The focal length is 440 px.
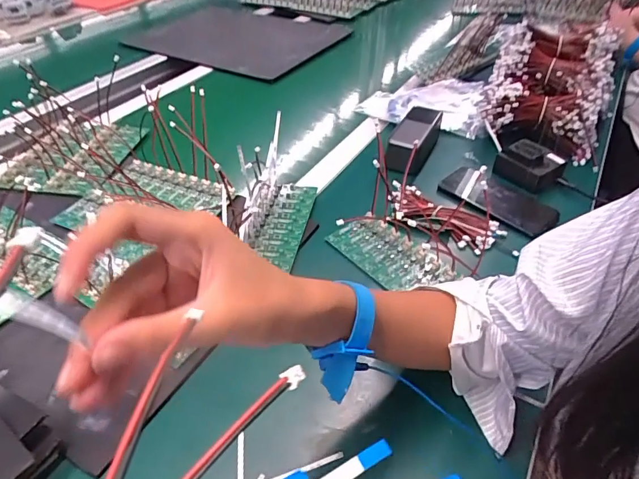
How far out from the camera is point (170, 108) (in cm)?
58.6

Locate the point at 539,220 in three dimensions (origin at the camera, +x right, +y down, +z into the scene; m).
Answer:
(0.289, -0.025, 0.582)

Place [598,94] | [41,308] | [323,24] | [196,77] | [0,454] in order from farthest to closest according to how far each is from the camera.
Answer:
[323,24] > [196,77] > [598,94] > [0,454] > [41,308]

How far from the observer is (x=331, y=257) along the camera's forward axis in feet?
1.763

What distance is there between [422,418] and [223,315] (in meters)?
0.269

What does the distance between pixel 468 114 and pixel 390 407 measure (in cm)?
56.9

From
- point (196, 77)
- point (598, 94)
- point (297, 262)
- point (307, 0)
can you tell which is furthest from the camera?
point (307, 0)

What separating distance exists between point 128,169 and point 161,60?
44.2cm

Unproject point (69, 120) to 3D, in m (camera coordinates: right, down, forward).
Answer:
(-0.389, -0.185, 0.688)

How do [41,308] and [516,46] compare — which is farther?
[516,46]

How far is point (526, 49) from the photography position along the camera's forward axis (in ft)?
2.416

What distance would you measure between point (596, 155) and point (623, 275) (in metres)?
0.501

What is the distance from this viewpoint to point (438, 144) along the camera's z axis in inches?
28.86

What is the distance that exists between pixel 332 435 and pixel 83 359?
266mm

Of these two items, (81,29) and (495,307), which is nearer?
(495,307)

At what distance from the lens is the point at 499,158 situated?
651 millimetres

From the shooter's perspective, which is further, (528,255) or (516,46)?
(516,46)

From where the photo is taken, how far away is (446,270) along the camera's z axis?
0.512 metres

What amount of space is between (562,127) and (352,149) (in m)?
0.325

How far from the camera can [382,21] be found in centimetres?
143.3

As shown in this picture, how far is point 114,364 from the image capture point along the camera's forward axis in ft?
0.602

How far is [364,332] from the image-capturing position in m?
0.284

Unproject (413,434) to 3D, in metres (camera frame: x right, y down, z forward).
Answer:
(0.082, 0.171, 0.388)
